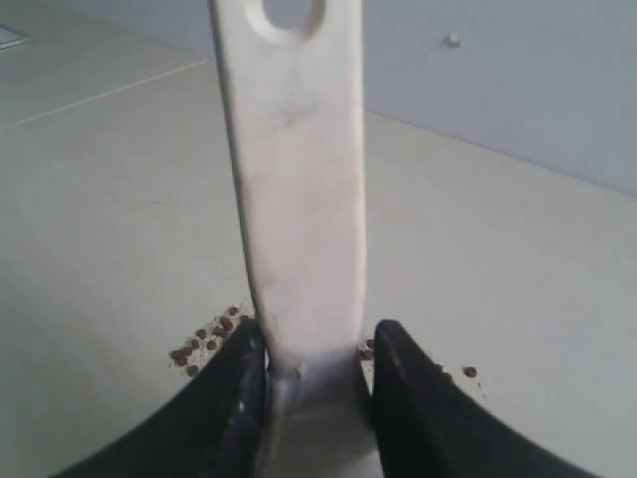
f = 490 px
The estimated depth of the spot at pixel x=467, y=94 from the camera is 621 mm.
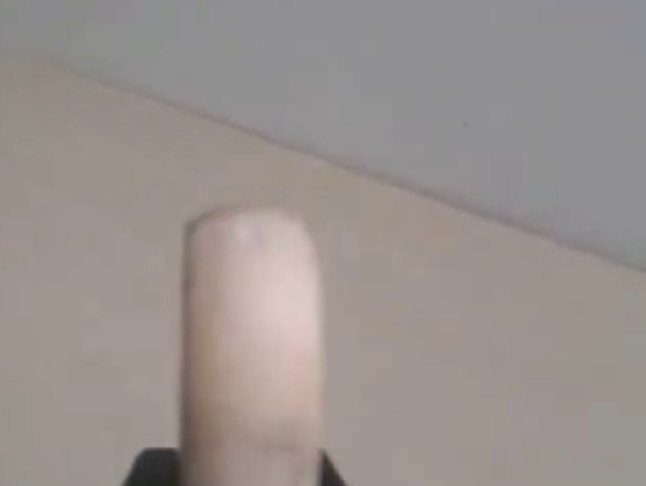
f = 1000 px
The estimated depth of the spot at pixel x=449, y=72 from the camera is 453 mm.
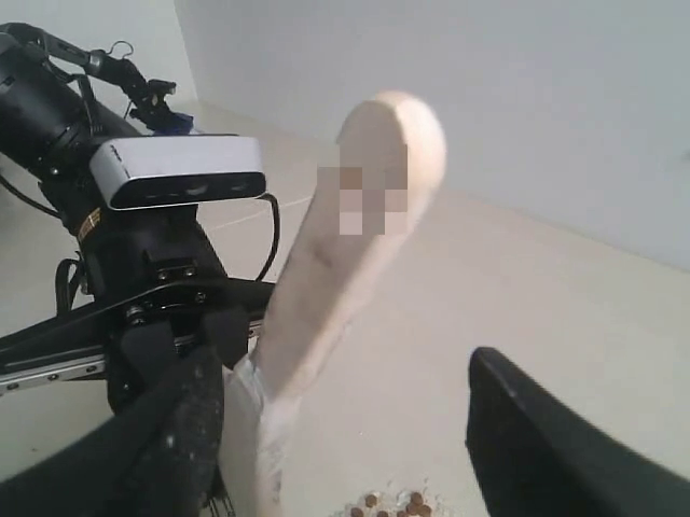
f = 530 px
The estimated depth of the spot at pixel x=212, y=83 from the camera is 1794 mm.
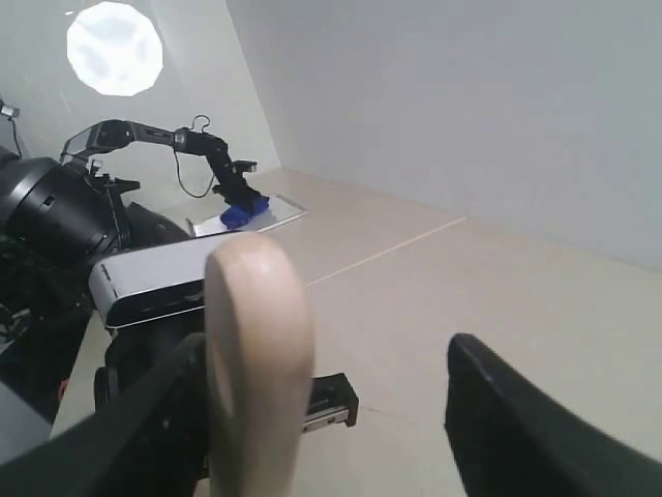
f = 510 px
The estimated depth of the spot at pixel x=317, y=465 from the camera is 445 mm.
